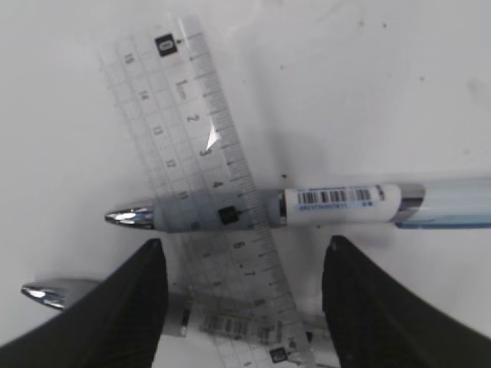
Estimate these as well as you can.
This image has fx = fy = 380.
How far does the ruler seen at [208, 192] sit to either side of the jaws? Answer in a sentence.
The left/right gap between the gripper fingers and the ruler seen at [208, 192] measures 0.4 inches left.
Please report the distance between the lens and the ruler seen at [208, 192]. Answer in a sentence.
The ruler seen at [208, 192] lies at roughly 4.4 inches from the camera.
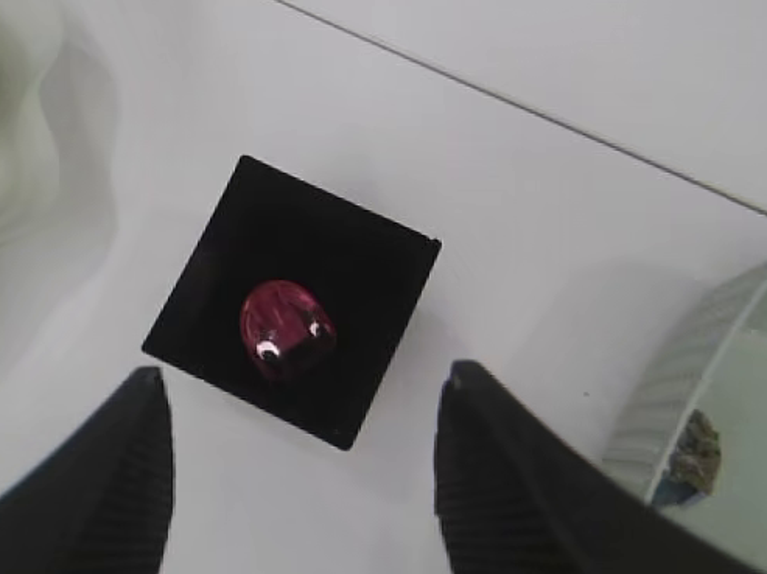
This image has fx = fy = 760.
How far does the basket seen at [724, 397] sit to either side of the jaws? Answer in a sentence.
The left/right gap between the gripper fingers and the basket seen at [724, 397] measures 7.3 inches right.
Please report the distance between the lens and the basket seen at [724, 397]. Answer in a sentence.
The basket seen at [724, 397] lies at roughly 13.1 inches from the camera.
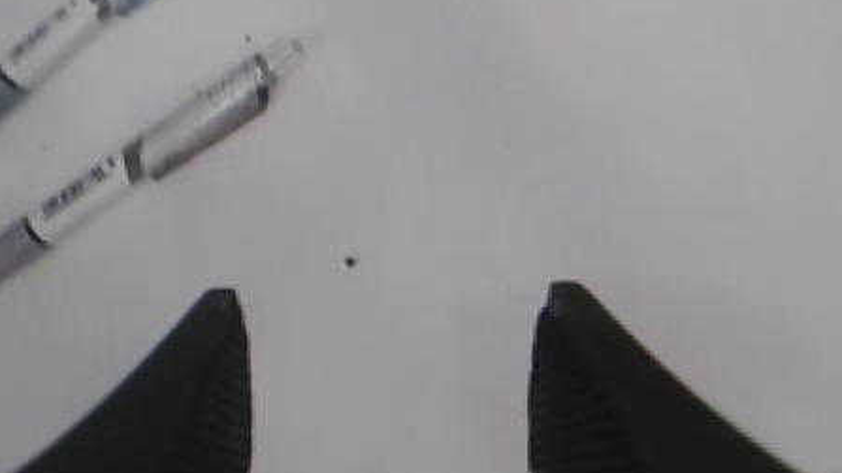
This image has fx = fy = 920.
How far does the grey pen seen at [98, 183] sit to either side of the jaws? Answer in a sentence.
The left/right gap between the gripper fingers and the grey pen seen at [98, 183] measures 3.2 inches left.
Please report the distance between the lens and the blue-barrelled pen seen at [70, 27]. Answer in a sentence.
The blue-barrelled pen seen at [70, 27] lies at roughly 10.7 inches from the camera.
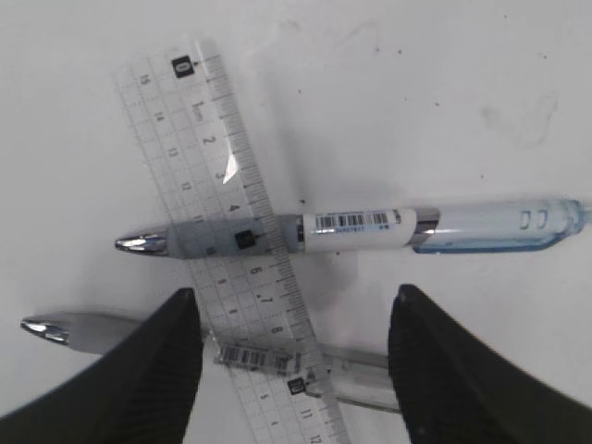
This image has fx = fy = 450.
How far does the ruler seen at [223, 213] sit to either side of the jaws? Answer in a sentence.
The left/right gap between the gripper fingers and the ruler seen at [223, 213] measures 0.8 inches left.
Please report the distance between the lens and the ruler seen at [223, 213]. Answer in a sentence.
The ruler seen at [223, 213] lies at roughly 5.2 inches from the camera.
